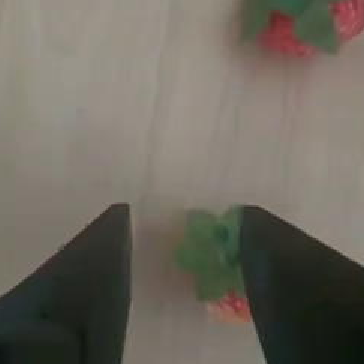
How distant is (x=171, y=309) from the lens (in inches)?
5.19

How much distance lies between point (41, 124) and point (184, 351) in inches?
2.80

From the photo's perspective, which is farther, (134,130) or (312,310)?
(134,130)

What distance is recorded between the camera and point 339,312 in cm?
6.9

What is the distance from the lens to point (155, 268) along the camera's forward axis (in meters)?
0.130

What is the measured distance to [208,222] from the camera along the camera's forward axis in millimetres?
133

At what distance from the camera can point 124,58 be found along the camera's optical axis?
0.127 meters

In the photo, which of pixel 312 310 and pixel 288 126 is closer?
pixel 312 310

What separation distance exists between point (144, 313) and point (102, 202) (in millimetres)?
31

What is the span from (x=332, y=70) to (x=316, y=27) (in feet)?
0.055

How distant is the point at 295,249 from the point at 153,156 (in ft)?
0.175

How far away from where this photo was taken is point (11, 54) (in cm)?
12.0

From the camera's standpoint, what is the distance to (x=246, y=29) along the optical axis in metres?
0.134

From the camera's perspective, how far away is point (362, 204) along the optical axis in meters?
0.145

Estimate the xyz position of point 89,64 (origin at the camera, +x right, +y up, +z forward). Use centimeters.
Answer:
(-2.5, 3.1, 12.5)

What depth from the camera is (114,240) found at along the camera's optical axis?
93 millimetres

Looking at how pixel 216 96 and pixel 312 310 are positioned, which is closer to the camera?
pixel 312 310

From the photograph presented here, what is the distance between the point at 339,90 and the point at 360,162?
0.84 inches

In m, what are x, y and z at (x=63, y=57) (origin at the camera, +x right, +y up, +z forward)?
(-0.031, 0.032, 0.123)

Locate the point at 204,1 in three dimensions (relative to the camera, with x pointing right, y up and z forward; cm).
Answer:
(0.6, 5.0, 13.2)
